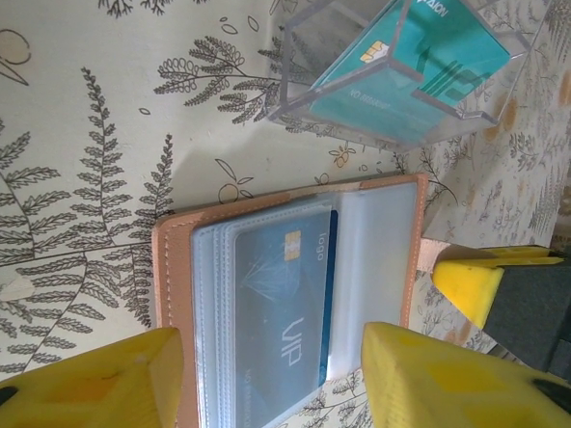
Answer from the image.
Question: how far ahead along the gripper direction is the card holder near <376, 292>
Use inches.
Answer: 3.4 inches along the approach axis.

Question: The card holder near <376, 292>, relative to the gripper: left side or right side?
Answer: My answer: right.

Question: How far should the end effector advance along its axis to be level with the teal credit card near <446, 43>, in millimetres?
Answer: About 80 millimetres, forward only.

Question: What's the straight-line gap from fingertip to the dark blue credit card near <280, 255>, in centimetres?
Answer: That's about 4.7 centimetres.

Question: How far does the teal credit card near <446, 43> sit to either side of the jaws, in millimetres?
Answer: Close to 64 millimetres to the right.

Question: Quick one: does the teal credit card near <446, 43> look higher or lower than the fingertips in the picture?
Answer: The teal credit card near <446, 43> is higher in the picture.

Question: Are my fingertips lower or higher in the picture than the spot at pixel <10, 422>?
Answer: The fingertips are higher in the picture.

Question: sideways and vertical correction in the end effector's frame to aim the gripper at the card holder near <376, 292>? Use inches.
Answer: Move 2.2 inches to the right and 2.1 inches down.

